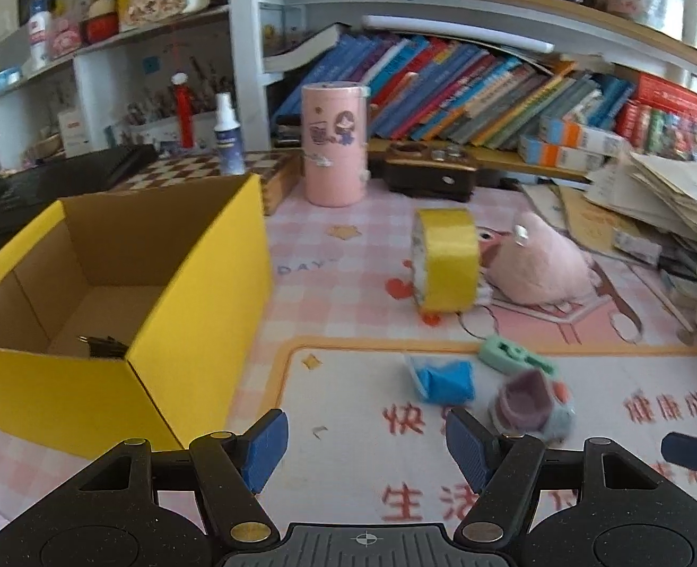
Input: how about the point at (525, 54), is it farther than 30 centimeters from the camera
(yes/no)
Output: Yes.
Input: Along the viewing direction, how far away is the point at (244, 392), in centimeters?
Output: 27.4 centimeters.
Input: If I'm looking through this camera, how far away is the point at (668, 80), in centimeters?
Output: 48.8 centimeters.
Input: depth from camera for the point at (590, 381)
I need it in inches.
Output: 10.6 inches.
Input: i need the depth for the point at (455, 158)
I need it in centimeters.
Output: 51.5 centimeters.
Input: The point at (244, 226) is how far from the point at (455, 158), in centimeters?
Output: 34.3 centimeters.
